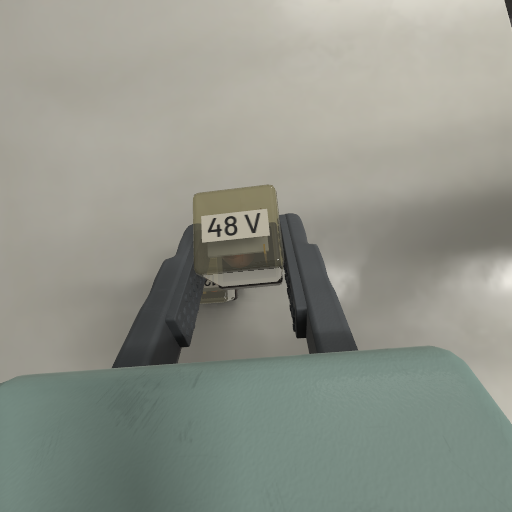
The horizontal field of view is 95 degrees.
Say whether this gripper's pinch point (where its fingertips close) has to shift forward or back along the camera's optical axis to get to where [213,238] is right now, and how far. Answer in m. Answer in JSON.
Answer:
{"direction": "back", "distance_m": 0.044}

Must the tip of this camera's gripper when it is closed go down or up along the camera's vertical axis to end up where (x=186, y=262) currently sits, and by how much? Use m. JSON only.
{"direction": "down", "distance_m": 0.024}

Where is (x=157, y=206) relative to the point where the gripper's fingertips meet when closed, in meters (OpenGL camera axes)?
(-0.098, 0.031, -0.114)

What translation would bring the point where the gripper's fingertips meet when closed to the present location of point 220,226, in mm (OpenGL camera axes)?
(-7, -10, 43)

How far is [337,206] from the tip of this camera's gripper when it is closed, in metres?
0.138

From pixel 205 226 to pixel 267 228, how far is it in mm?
24

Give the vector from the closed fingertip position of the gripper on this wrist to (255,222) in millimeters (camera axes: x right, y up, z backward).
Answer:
(6, -8, 44)

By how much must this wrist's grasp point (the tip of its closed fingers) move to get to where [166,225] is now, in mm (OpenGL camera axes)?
(-87, 11, -111)

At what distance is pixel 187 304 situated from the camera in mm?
82

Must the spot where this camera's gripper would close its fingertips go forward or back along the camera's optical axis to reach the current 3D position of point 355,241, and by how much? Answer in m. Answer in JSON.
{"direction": "forward", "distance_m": 0.096}

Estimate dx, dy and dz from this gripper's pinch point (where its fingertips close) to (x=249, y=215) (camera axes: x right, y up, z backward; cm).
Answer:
(0.4, -0.6, 4.3)

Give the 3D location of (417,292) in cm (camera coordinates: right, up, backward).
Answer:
(15.2, -3.4, -21.9)

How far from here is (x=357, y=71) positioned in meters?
0.254

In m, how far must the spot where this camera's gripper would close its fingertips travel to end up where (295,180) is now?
0.132

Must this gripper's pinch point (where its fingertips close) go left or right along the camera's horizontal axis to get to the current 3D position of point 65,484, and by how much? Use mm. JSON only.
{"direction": "left", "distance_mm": 19}

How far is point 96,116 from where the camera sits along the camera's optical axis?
26.7cm

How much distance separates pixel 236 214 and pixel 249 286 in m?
0.051

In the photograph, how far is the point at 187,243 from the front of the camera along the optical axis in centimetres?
10.3

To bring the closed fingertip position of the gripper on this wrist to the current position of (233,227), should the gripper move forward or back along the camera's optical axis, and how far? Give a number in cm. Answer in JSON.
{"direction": "back", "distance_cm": 4.4}
